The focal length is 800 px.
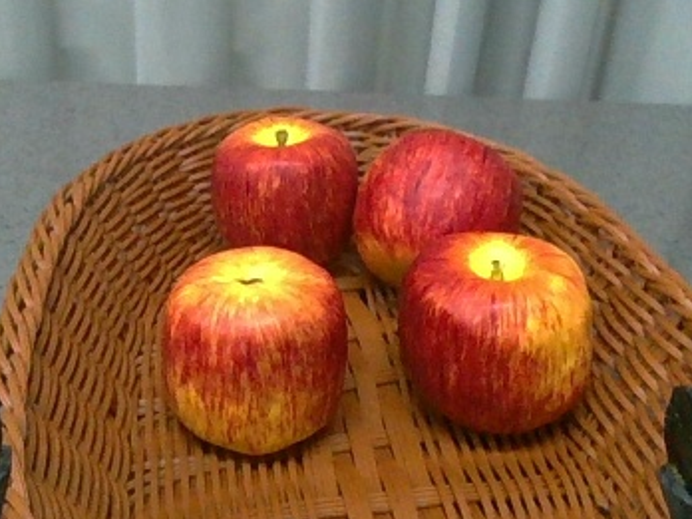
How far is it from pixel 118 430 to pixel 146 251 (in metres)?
0.107

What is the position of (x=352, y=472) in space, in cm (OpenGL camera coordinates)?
(0.2, -7.4, -28.2)

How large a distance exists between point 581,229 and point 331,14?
1.137 feet

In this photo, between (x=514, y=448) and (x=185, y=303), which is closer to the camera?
(x=185, y=303)

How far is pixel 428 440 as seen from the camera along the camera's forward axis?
0.978ft

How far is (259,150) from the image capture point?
13.56 inches

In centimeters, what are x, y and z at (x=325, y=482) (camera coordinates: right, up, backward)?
(-0.8, -7.7, -27.7)

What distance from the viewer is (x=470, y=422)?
0.289m

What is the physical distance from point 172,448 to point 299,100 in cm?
40.8

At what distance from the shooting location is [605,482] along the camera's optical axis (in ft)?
0.927

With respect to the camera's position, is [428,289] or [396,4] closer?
[428,289]

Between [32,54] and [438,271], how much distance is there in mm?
487

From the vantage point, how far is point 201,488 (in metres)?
0.266

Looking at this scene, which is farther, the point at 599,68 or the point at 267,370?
the point at 599,68

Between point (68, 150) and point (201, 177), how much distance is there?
0.554ft

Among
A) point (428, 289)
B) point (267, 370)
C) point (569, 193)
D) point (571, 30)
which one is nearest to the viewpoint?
point (267, 370)

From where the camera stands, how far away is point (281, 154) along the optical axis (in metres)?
0.340

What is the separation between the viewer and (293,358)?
254 mm

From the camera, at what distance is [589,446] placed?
29.7 cm

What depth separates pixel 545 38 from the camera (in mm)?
655

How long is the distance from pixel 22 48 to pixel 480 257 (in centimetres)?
49.1

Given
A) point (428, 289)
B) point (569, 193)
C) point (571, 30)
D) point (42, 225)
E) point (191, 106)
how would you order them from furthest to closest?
point (571, 30)
point (191, 106)
point (569, 193)
point (42, 225)
point (428, 289)

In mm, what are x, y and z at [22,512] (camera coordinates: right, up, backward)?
(-78, -61, -184)
